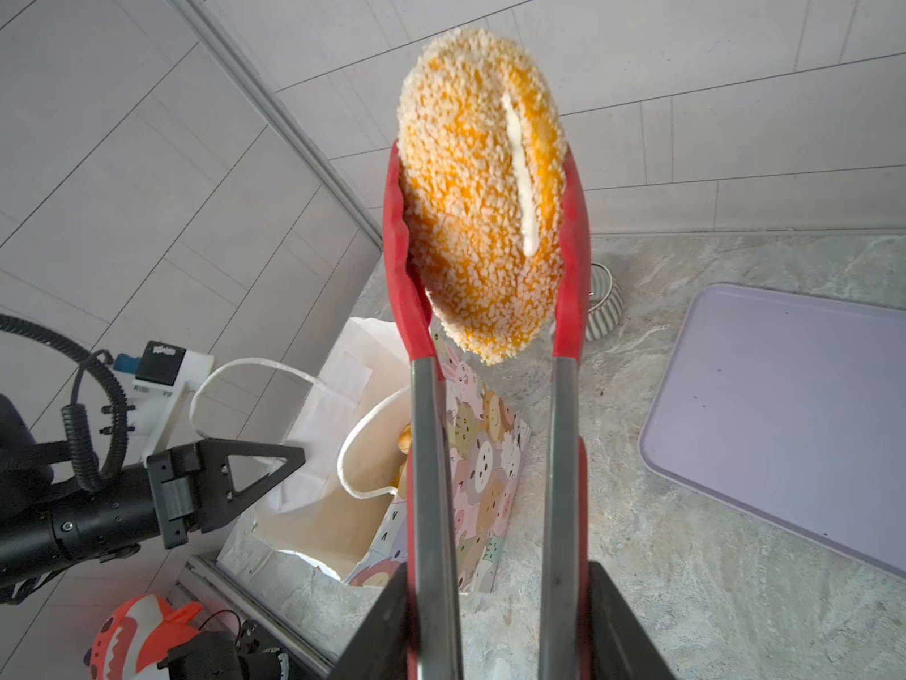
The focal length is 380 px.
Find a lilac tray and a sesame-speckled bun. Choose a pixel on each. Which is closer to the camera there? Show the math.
Lilac tray: at (867, 423), depth ≈ 40.4 cm
Sesame-speckled bun: at (482, 147), depth ≈ 10.1 cm
Comparison: 10.1 < 40.4
Answer: sesame-speckled bun
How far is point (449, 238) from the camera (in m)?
0.11
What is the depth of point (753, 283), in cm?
52.4
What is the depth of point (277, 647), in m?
0.55
